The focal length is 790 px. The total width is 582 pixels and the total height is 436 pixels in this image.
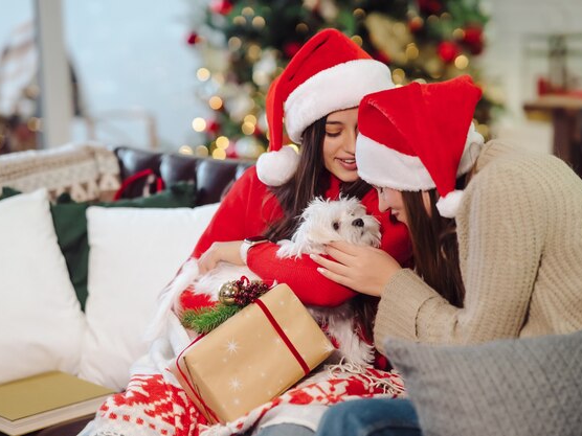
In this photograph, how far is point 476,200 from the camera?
1433mm

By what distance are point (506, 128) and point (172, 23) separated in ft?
9.18

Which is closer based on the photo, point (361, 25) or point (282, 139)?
point (282, 139)

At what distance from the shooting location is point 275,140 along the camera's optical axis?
2028 mm

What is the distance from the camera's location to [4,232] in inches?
90.1

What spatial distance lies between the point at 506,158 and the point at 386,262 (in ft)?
1.21

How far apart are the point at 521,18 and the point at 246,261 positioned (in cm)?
529

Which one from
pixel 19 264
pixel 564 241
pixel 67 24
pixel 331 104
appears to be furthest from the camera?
pixel 67 24

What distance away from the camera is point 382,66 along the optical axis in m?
2.01

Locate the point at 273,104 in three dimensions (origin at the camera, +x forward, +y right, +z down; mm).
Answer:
(2038, -45, -295)

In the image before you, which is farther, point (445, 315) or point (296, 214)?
point (296, 214)

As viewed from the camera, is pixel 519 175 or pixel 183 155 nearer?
pixel 519 175

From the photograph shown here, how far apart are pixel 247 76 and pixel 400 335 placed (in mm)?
3169

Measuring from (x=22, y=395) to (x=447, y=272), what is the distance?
46.4 inches

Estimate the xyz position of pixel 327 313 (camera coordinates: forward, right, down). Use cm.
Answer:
(182, 8, 22)

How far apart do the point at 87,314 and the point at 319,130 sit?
0.95 metres

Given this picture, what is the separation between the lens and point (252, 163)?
256 cm

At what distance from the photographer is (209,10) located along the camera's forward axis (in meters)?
4.66

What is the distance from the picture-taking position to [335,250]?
1.74 metres

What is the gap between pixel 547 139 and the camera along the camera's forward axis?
6.44 meters

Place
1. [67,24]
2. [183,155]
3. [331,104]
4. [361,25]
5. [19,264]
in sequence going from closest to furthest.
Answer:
[331,104]
[19,264]
[183,155]
[361,25]
[67,24]

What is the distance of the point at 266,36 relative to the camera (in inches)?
174

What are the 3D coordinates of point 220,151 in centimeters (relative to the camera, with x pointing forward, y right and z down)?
(468, -42, -40)
